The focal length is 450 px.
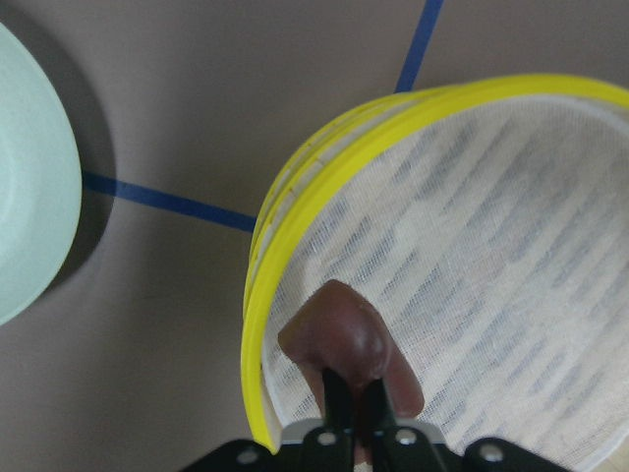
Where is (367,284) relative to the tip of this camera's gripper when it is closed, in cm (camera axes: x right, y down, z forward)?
(1.0, -3.6, 4.3)

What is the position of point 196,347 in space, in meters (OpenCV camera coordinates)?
(-0.079, 0.072, 0.293)

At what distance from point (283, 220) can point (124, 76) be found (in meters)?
0.149

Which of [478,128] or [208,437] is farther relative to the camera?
[208,437]

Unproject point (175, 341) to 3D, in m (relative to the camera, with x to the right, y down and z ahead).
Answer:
(-0.092, 0.068, 0.290)

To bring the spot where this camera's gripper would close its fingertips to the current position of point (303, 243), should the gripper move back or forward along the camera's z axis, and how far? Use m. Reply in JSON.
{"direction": "forward", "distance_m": 0.025}

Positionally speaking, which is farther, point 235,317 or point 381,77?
point 235,317

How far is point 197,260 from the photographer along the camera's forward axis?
0.279m

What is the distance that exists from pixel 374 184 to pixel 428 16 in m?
0.138

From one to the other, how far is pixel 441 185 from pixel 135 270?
0.189m

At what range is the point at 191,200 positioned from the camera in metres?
0.270

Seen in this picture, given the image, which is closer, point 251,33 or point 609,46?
point 251,33

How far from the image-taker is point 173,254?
0.908 ft

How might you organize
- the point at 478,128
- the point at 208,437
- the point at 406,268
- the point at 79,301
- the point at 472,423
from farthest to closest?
the point at 208,437, the point at 79,301, the point at 472,423, the point at 406,268, the point at 478,128

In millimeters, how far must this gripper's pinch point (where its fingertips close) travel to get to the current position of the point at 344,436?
46

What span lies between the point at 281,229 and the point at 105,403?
21.0 centimetres

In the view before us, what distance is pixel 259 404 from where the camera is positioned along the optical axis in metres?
0.178

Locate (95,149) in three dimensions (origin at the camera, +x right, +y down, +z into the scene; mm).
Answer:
(-126, -48, 257)

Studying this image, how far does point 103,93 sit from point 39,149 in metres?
0.045

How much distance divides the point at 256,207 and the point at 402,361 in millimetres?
143

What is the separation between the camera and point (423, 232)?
7.94 inches

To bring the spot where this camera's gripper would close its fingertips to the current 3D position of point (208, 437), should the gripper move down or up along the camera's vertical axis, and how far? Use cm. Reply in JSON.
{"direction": "down", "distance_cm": 7.9}

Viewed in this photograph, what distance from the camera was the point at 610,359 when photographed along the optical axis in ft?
0.753

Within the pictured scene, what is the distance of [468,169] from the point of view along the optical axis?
19.2cm

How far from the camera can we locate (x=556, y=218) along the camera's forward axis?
20.8cm

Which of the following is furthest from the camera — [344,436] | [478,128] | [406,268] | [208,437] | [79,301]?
[208,437]

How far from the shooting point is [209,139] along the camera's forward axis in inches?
10.38
